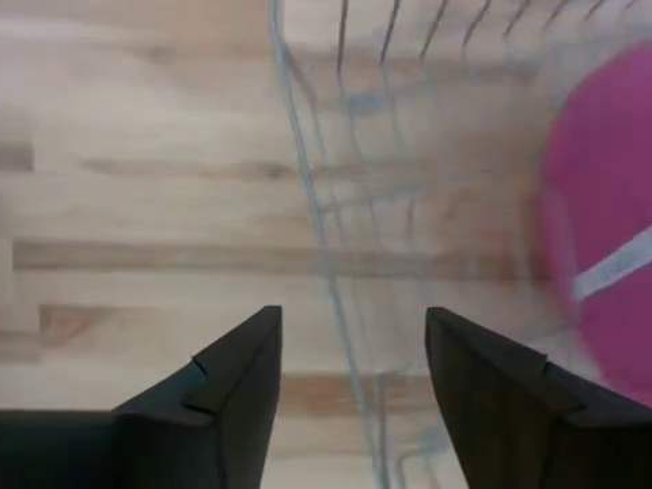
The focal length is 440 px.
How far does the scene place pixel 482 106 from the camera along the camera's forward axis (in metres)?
0.303

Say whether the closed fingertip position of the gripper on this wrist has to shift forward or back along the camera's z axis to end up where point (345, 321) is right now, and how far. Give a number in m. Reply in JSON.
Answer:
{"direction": "forward", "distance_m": 0.200}

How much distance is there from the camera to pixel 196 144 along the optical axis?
11.50 inches

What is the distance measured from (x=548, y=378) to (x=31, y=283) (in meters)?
0.325

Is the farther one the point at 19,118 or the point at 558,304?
the point at 558,304

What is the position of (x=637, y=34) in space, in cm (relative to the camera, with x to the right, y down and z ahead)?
(21.1, -14.2, 30.4)

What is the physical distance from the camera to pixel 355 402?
31.5 centimetres

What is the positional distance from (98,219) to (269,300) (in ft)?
0.422

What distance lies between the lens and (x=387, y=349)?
12.35 inches

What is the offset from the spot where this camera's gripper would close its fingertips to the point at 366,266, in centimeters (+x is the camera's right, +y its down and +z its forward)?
(2.1, -0.4, 19.8)

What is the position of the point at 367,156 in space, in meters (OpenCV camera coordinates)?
(0.028, -0.060, 0.301)

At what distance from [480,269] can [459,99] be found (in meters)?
0.118

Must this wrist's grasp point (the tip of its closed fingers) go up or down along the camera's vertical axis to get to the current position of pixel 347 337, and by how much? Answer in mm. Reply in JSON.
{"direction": "down", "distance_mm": 46}

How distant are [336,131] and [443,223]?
0.098m

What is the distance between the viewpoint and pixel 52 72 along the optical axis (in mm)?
281

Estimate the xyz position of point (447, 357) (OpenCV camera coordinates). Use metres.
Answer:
(0.024, 0.023, 0.089)

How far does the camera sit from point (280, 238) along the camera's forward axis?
30.2cm

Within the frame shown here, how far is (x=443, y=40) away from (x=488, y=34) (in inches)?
1.21

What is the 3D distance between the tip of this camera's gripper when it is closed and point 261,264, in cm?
20.0

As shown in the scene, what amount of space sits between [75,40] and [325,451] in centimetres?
33.0

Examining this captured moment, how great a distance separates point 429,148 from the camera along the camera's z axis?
0.995 ft

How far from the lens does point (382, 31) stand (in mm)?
294

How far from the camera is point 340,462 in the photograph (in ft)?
1.044
